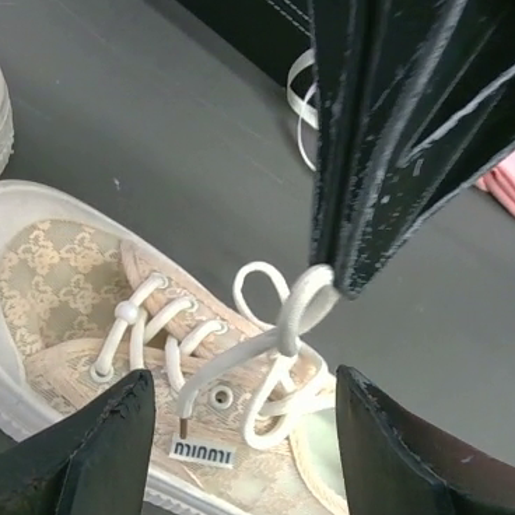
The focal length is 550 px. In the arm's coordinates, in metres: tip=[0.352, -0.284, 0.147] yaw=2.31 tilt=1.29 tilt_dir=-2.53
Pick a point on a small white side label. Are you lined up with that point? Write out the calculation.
Small white side label: pixel (199, 451)
Where the gripper would land if lowered vertically: (170, 426)
Gap right in the picture ≈ 0.012 m
Gap up in the picture ≈ -0.009 m
Picture right, in the arm's axes = (cos(yaw), sin(yaw)) = (cos(2.31), sin(2.31)) = (-0.674, 0.739)
Picture up, in the arm's axes = (-sin(yaw), cos(yaw)) = (-0.739, -0.674)
Move = gap right · picture right + gap up · picture up = 0.012 · (-0.674, 0.739) + (-0.009) · (-0.739, -0.674) = (-0.001, 0.015) m
Goal = tip + move = (0.352, -0.284) + (-0.001, 0.015) = (0.351, -0.269) m
Length of the move = √((-0.001)² + 0.015²) = 0.015 m
Lined up (within 0.02 m)? 0.015 < 0.02, so yes
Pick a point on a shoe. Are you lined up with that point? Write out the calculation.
Shoe: pixel (46, 300)
Where the gripper would land if lowered vertically: (170, 426)
Gap right in the picture ≈ -0.051 m
Gap up in the picture ≈ 0.049 m
Picture right, in the arm's axes = (cos(yaw), sin(yaw)) = (cos(2.31), sin(2.31)) = (-0.674, 0.739)
Picture up, in the arm's axes = (-sin(yaw), cos(yaw)) = (-0.739, -0.674)
Move = gap right · picture right + gap up · picture up = -0.051 · (-0.674, 0.739) + 0.049 · (-0.739, -0.674) = (-0.002, -0.071) m
Goal = tip + move = (0.352, -0.284) + (-0.002, -0.071) = (0.350, -0.355) m
Length of the move = √((-0.002)² + (-0.071)²) = 0.071 m
Lined up (within 0.02 m)? 0.071 ≥ 0.02, so no
